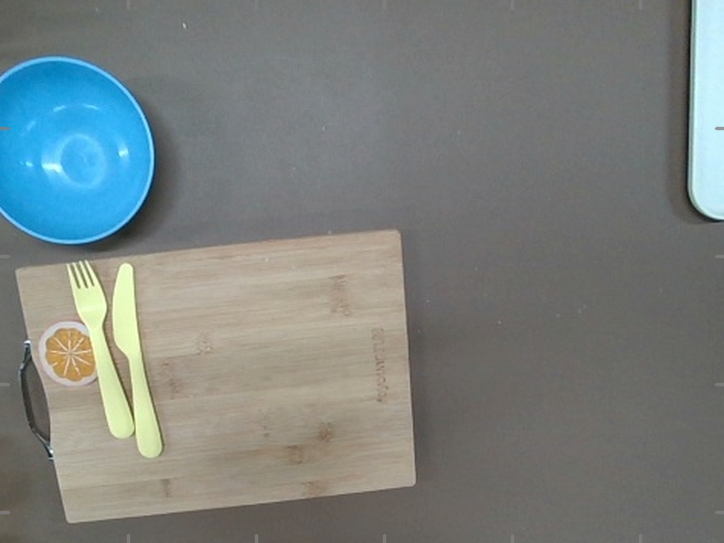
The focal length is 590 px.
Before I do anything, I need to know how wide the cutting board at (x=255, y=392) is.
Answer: Around 32.2 cm.
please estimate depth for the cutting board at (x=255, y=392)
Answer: Around 52.9 cm.
